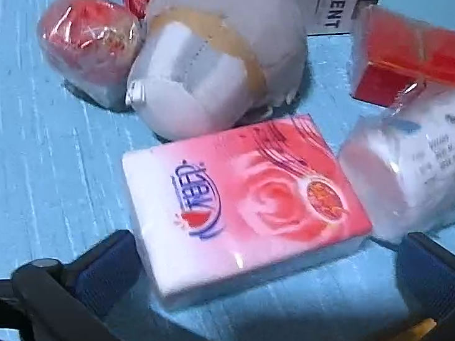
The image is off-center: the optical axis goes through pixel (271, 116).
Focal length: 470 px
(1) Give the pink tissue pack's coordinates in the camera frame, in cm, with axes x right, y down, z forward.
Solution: (-0.7, 2.3, 14.0)
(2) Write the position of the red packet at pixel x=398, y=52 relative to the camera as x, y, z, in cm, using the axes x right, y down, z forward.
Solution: (6.1, -3.7, 20.7)
